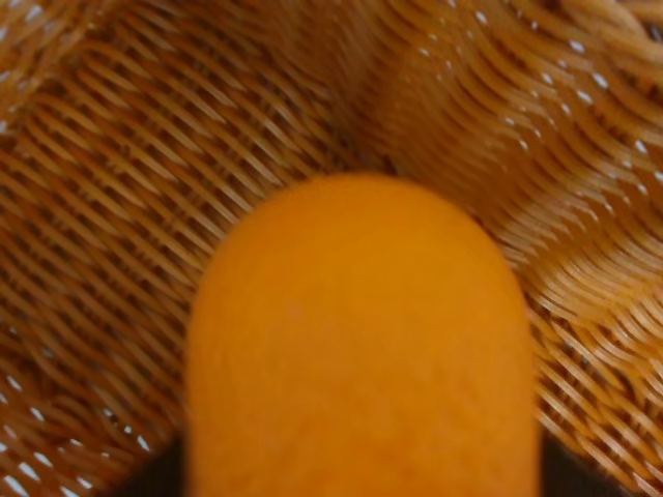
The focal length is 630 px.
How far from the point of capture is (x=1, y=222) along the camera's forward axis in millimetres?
176

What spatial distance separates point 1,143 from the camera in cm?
17.4

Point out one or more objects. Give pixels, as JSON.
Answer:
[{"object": "orange", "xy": [357, 341]}, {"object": "basket weave", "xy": [136, 155]}]
